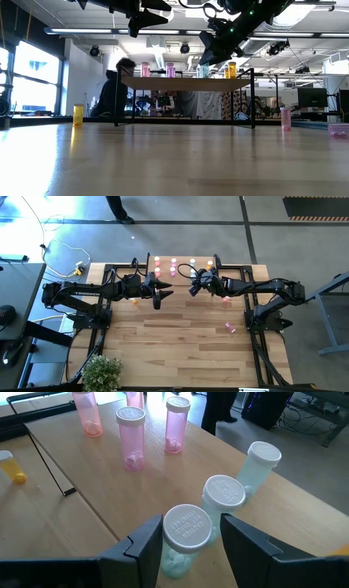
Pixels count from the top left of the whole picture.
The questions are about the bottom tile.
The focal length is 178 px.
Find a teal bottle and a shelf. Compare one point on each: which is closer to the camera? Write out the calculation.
Teal bottle: at (185, 534), depth ~ 8.8 cm
Shelf: at (109, 490), depth ~ 17.7 cm
Depths: 8.8 < 17.7
Answer: teal bottle
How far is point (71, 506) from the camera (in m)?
0.33
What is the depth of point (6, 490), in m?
0.33
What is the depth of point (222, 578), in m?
0.14
